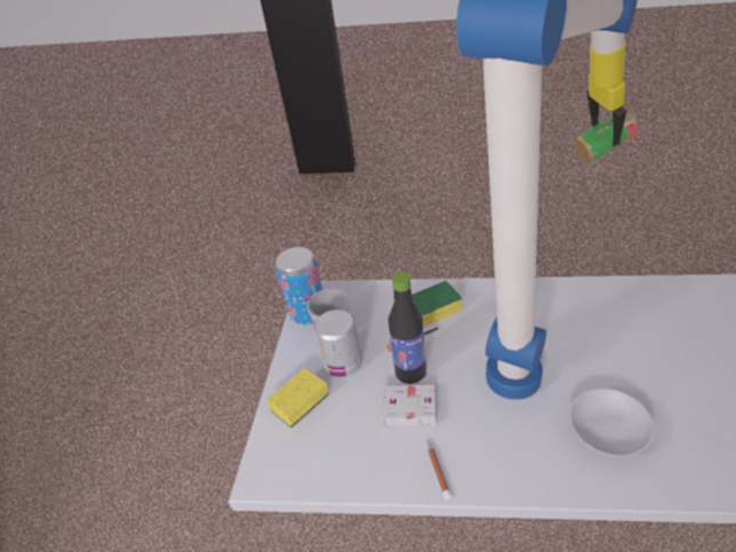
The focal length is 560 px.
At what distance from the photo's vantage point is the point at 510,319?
0.84 meters

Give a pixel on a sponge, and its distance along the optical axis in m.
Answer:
(298,397), 0.980 m

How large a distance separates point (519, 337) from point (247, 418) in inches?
49.10

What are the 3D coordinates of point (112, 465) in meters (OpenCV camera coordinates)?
(-0.799, 0.593, 1.807)

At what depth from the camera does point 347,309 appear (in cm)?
108.1

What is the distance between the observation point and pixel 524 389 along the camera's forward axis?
0.94m

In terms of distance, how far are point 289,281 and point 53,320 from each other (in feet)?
5.68

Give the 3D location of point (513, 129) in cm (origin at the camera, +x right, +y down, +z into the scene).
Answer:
(15.2, -15.3, 57.9)

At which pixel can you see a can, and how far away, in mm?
[338, 343], 982 mm

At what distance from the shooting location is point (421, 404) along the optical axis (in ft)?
3.12

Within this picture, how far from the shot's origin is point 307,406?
0.98m

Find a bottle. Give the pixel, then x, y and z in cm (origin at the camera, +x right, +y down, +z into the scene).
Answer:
[406, 332], at (6.4, 9.5, 92.8)

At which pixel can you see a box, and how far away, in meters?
(408, 405), 0.952 meters

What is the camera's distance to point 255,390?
1.96 metres

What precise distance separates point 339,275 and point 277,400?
1.42 metres

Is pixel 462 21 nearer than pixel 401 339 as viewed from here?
Yes

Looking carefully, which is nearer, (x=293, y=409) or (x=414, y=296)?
(x=293, y=409)

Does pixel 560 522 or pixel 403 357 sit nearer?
pixel 403 357

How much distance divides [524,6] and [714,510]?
2.415 feet

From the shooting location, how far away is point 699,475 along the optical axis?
0.81 meters

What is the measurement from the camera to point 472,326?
110.4 cm
